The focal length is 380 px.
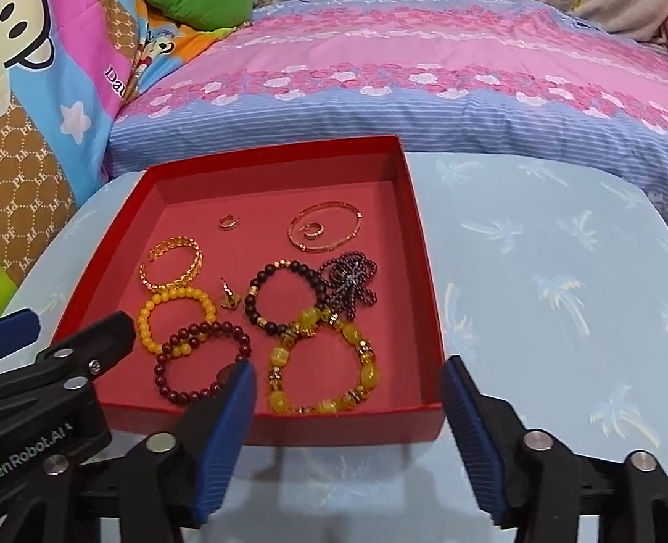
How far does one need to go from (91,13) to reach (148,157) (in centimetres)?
28.7

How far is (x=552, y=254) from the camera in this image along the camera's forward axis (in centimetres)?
26.2

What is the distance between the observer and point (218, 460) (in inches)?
2.95

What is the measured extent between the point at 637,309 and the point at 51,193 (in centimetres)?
59.8

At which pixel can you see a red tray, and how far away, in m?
(426, 290), 0.206 m

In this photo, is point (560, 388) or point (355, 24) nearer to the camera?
point (560, 388)

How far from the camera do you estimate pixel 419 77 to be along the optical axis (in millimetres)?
448

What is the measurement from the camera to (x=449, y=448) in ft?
0.598

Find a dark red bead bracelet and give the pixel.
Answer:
[202, 364]

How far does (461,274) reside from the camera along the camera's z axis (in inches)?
10.26

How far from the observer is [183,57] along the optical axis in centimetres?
63.9

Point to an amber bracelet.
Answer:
(324,370)

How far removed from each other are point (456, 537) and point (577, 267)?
210mm

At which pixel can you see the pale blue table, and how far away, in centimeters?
(562, 290), 23.8 centimeters

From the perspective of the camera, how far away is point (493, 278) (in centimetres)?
25.5

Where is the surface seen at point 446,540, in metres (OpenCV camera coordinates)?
(0.054, 0.133, 0.149)

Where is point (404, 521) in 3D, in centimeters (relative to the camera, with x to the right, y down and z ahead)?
(3.4, 12.5, 15.9)

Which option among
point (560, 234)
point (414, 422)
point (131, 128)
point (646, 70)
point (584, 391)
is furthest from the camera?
point (646, 70)

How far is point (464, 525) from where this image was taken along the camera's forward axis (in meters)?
0.152

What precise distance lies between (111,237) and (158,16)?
75.7 cm

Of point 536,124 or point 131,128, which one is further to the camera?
point 131,128
